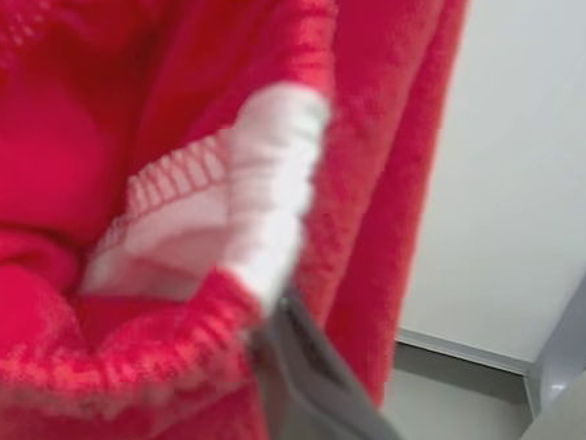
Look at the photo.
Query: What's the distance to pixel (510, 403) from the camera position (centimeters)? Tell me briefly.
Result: From the lens, pixel (510, 403) is about 84.7 cm away.
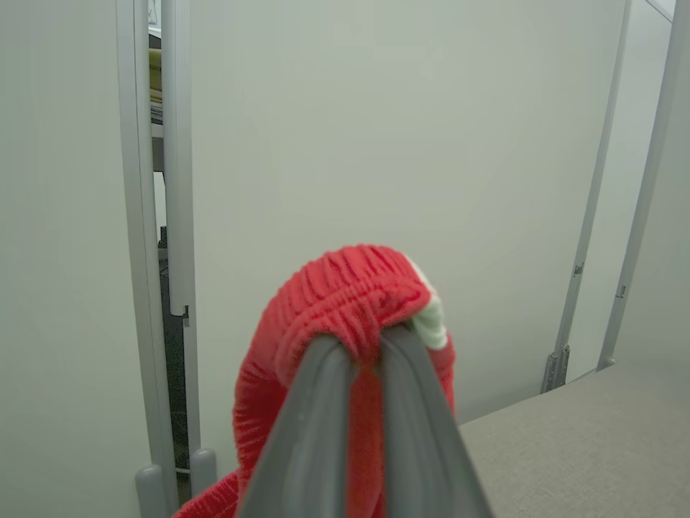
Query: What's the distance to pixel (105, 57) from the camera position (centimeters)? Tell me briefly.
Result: From the lens, pixel (105, 57) is about 40.5 cm away.
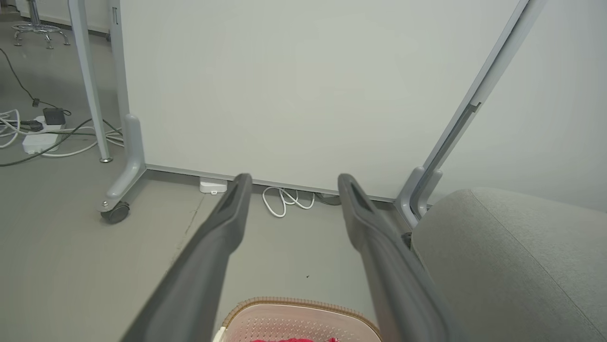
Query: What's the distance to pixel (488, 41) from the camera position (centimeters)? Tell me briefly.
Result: From the lens, pixel (488, 41) is about 61.4 cm away.
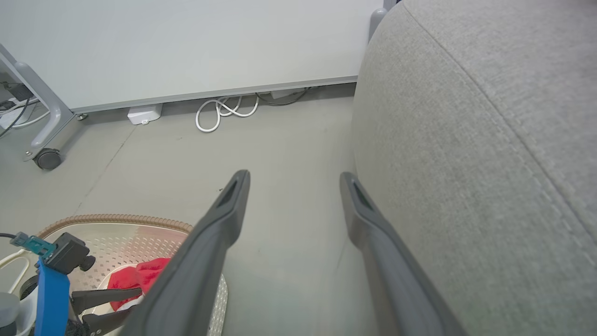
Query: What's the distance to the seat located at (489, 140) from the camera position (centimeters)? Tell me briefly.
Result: From the lens, the seat located at (489, 140) is about 11.8 cm away.
